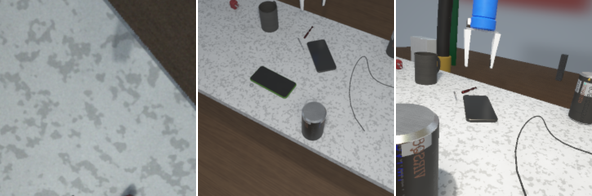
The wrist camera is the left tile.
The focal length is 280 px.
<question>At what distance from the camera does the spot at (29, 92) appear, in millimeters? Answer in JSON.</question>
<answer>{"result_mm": 199}</answer>
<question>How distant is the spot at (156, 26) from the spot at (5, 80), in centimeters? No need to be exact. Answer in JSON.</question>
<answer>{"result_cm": 63}</answer>
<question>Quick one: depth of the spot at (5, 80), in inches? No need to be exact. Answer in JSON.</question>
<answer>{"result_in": 8}</answer>
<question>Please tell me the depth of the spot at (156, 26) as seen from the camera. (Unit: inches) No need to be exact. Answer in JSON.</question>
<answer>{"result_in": 30}</answer>
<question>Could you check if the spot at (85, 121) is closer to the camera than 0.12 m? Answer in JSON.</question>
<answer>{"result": false}</answer>
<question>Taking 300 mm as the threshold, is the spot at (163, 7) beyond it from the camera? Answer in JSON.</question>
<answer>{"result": true}</answer>
